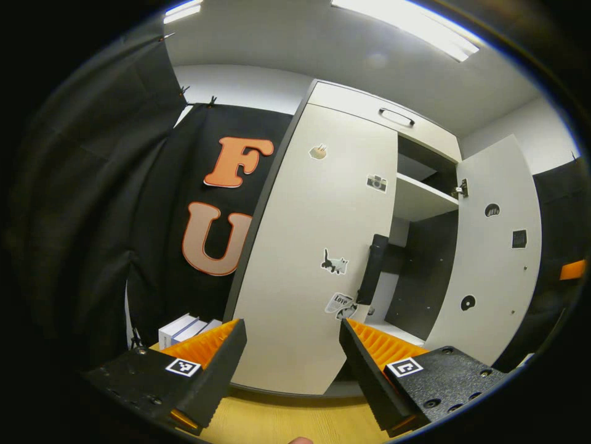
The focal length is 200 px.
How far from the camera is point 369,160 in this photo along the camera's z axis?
409mm

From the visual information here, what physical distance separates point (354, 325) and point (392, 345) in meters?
0.044

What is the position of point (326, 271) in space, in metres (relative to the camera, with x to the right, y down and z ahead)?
(0.058, 0.104, 0.355)

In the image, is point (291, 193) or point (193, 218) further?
point (193, 218)

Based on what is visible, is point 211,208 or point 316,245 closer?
point 316,245

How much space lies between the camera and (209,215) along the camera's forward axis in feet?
2.638

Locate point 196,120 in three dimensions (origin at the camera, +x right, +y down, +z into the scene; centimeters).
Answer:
(-54.3, -63.6, 85.3)

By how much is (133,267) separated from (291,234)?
2.634 feet

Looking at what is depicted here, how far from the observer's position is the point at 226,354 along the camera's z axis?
93 millimetres

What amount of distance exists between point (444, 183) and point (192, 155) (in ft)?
3.548

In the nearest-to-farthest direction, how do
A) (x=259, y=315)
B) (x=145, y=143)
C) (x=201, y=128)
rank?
1. (x=259, y=315)
2. (x=145, y=143)
3. (x=201, y=128)

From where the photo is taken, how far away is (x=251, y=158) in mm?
873

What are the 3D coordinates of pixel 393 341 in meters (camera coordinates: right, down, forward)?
(0.063, 0.087, 0.093)

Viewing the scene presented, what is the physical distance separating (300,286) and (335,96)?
56.6 cm

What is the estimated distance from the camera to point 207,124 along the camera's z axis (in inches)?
34.46

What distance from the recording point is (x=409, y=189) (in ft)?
1.462

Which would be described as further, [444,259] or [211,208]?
[211,208]

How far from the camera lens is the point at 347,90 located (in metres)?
0.466

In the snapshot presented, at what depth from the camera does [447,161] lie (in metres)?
0.458

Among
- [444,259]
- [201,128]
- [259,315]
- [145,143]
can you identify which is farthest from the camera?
[201,128]

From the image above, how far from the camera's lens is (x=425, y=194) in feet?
1.433

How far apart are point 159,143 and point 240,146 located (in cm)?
41.7

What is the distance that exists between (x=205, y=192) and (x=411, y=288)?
93.7 centimetres
